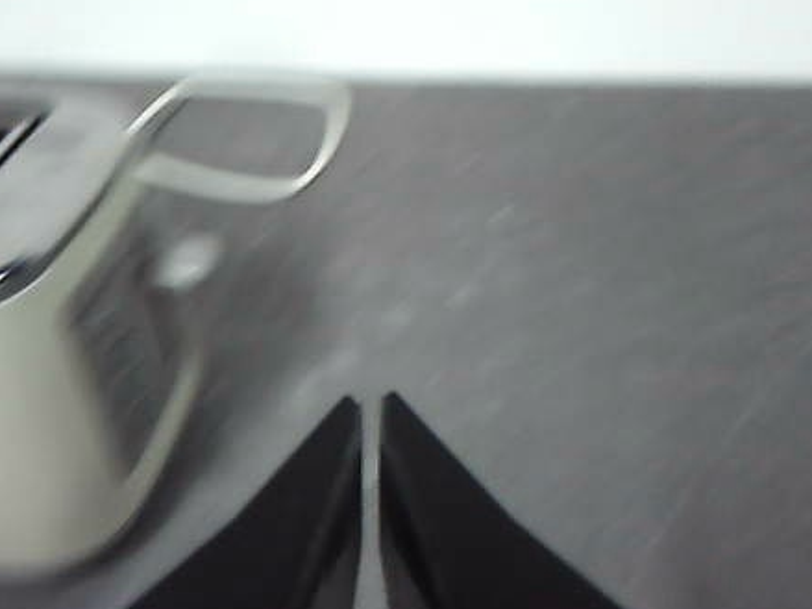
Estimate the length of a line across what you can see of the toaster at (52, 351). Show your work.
Physical size ≈ 22.8 cm
Endpoints: (51, 571), (55, 88)
Size in pixels = √((55 - 51)² + (571 - 88)²) = 483 px
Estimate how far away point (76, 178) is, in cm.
35.1
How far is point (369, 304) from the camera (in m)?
0.545
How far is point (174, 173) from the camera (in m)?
0.691
